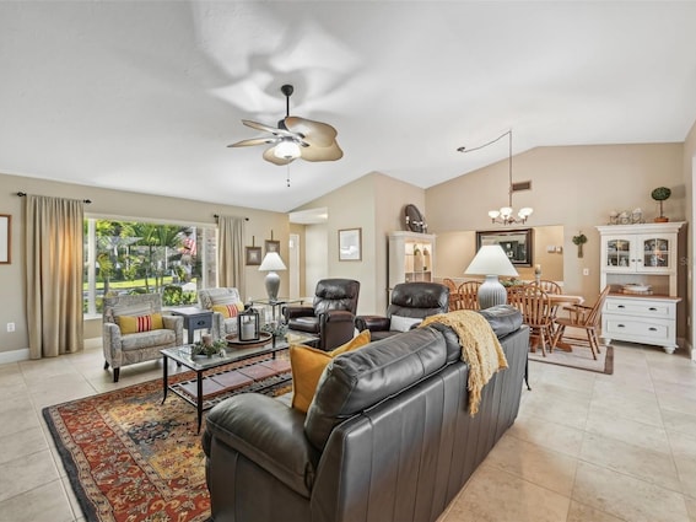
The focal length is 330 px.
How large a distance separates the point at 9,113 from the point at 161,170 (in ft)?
5.24

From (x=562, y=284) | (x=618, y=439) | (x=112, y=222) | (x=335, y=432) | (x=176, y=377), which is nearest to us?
(x=335, y=432)

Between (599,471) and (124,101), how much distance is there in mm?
4499

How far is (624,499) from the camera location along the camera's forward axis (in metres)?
1.86

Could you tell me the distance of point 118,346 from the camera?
3.36 m

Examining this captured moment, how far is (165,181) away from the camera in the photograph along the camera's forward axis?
4.62 m

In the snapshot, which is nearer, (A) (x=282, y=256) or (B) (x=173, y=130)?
(B) (x=173, y=130)

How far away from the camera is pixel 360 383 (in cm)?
111

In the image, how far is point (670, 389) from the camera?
3.40m

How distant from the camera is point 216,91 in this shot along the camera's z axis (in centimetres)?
293

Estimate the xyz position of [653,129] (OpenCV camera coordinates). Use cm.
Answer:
(417, -180, 477)

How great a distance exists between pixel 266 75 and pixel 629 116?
15.0ft

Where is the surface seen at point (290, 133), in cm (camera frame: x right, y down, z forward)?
(-50, -108, 278)

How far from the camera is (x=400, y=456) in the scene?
1229 mm

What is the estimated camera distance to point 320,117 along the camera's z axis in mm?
3690

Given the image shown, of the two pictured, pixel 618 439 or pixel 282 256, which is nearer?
pixel 618 439

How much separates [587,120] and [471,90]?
2.22 metres

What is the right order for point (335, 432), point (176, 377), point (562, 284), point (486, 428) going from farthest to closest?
point (562, 284), point (176, 377), point (486, 428), point (335, 432)

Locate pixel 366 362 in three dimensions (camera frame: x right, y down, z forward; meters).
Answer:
(0.06, 0.36, 1.18)

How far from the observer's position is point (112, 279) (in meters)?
4.88

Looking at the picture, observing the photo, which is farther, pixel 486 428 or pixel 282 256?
pixel 282 256

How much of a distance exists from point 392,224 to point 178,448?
4.81 meters

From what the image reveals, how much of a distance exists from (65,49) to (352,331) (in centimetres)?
387
